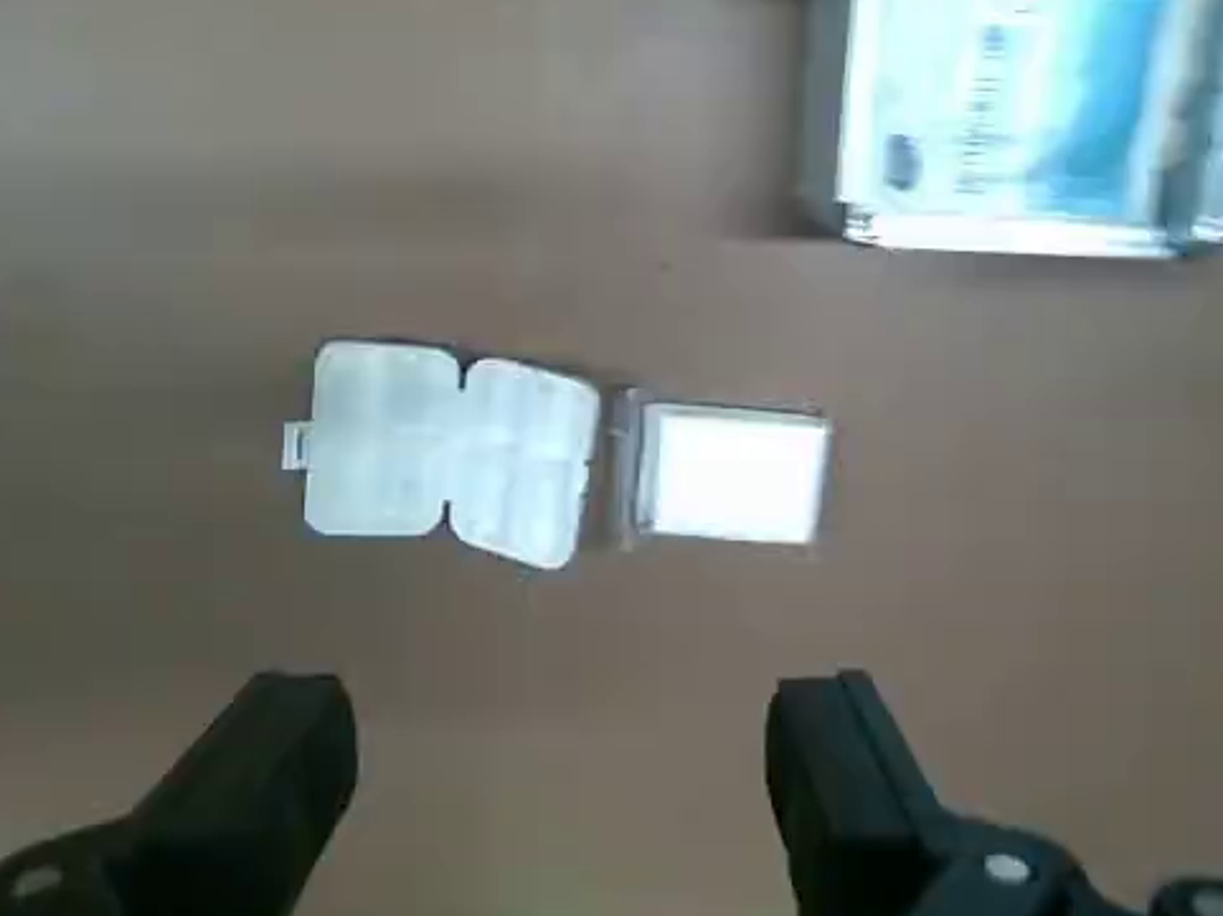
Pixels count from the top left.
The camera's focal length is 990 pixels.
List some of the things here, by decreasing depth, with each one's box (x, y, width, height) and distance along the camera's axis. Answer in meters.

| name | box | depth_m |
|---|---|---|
| small white plastic case | [284, 343, 317, 225] | 0.537 |
| small white plastic case | [627, 393, 205, 153] | 0.532 |

